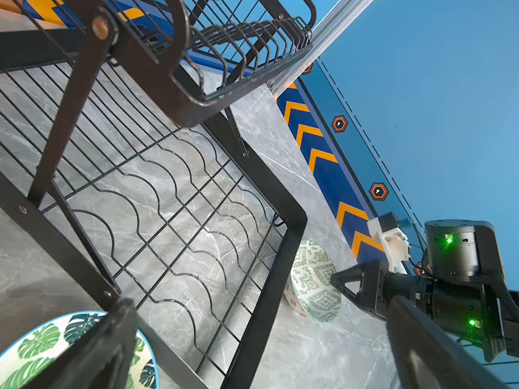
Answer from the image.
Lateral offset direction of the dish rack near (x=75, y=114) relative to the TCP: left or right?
Left

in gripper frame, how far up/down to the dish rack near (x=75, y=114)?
Up 4.7 cm

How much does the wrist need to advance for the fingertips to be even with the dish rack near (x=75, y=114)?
8.0 cm

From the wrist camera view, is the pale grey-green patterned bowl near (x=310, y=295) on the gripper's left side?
No

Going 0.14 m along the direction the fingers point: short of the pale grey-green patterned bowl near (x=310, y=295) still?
Yes

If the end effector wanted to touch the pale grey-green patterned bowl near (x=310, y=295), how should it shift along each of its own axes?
Right 7.5 cm, down 28.5 cm, forward 22.9 cm

